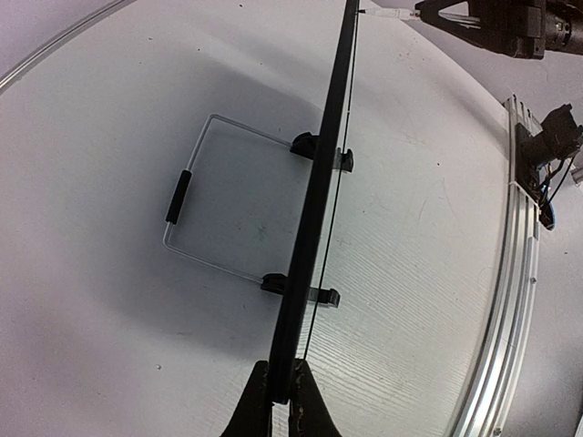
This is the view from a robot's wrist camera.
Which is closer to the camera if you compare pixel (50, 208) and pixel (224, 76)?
Pixel (50, 208) is in front.
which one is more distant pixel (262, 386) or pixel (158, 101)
Pixel (158, 101) is the farther one.
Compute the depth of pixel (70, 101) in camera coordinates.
I'd say 291 mm.
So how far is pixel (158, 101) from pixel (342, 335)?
Around 323 mm.
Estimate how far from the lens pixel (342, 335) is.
About 287 mm.
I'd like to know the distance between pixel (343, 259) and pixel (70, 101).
Roughly 363 mm in a straight line.
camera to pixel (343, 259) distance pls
318 mm or so.
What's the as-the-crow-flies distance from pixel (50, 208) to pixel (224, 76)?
Approximately 256 mm.
